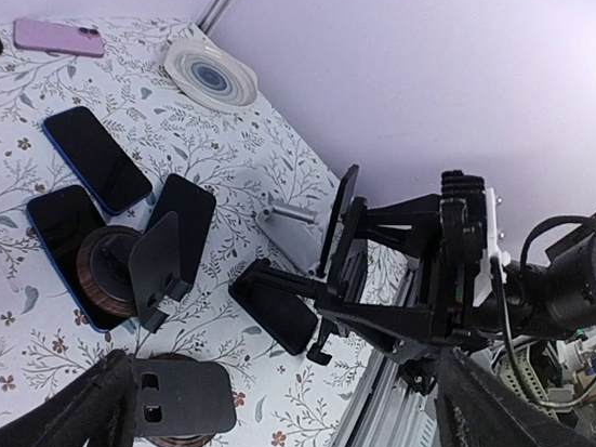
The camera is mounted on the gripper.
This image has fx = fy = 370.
In this image, is the phone @ (107, 171) less than 200 millimetres from the tips of the fingers? Answer in JSON. Answer: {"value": false}
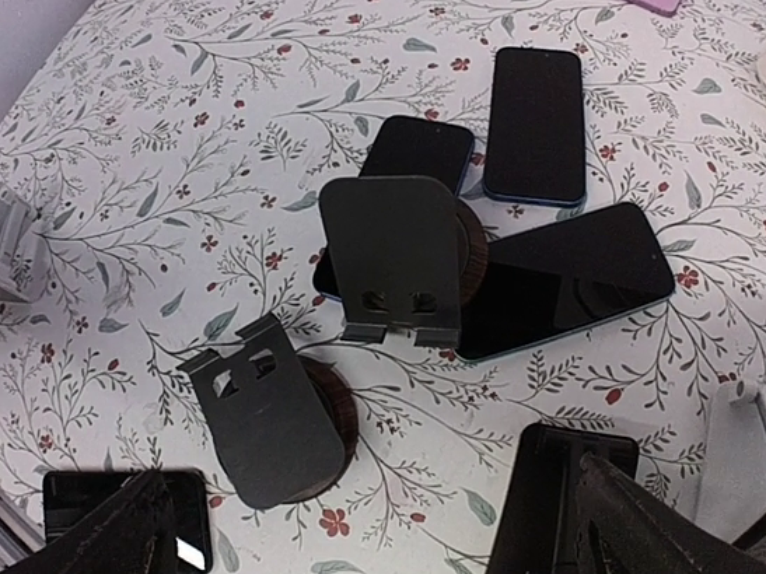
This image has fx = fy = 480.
In this image, is the black phone stand @ (390, 226) less than 270 millimetres from the tips of the fingers? Answer in JSON. Answer: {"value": true}
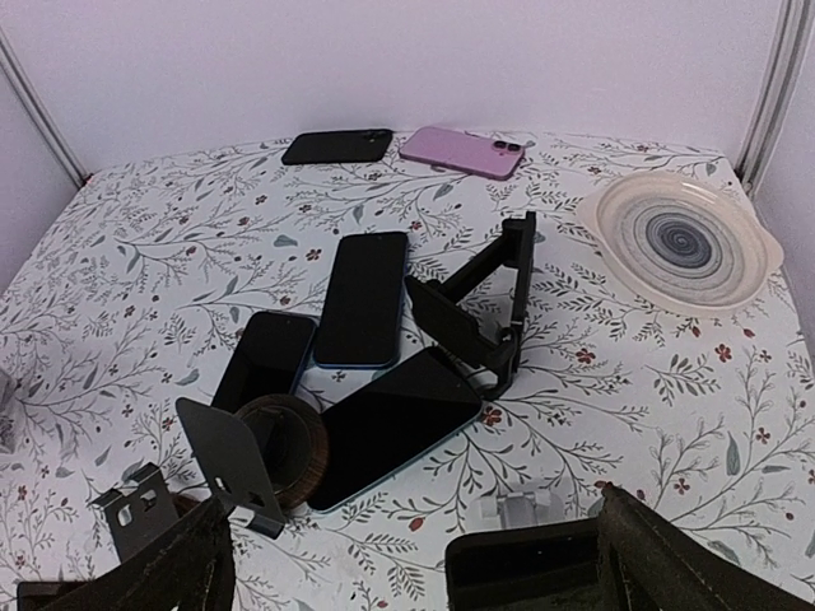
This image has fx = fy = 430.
In this image, is the black phone stand @ (453, 327) less than 270 millimetres from the tips of the fingers? Answer in JSON. Answer: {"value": true}
